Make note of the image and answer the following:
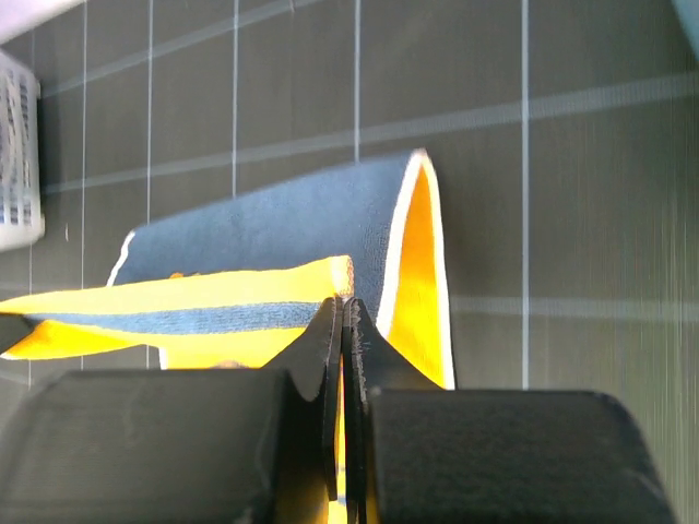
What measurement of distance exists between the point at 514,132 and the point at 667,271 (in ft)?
0.337

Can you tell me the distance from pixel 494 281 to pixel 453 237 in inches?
1.35

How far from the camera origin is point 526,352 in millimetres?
231

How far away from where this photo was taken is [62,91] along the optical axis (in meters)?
0.456

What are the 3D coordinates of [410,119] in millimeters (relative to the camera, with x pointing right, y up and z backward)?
(37, 88, -265)

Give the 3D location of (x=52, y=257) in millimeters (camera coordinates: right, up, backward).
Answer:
(-323, 5, -459)

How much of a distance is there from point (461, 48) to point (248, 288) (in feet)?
0.622

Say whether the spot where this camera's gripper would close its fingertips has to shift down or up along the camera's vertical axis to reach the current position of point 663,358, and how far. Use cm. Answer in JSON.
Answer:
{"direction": "down", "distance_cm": 2.8}

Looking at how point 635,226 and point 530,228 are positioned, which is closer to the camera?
point 635,226

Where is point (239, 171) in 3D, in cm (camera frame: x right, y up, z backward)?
(-8.7, 7.0, -33.2)

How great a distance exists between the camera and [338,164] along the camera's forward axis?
0.950 feet

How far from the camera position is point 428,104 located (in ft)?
0.851

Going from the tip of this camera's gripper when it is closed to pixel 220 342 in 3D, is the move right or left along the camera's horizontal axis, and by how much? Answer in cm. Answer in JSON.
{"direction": "left", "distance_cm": 5.4}

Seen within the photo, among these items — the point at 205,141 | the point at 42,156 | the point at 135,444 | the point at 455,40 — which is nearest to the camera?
the point at 135,444

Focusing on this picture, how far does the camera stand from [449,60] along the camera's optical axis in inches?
9.98

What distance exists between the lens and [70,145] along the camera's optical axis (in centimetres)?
44.7

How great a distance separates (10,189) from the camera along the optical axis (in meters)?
0.433

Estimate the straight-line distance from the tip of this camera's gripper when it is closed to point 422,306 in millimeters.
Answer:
96

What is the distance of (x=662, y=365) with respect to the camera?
0.202 meters

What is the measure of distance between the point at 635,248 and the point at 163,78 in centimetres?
38.3

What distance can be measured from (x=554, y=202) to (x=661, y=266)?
58 mm

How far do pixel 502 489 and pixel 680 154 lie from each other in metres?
0.234

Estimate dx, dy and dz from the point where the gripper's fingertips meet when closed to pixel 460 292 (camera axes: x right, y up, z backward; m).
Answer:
(0.066, 0.000, -0.100)

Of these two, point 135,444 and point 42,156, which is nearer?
point 135,444

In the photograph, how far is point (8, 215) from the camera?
430 millimetres

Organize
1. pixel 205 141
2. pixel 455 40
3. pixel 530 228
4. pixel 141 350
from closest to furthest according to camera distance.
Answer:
pixel 530 228, pixel 455 40, pixel 205 141, pixel 141 350

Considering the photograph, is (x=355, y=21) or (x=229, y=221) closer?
(x=355, y=21)
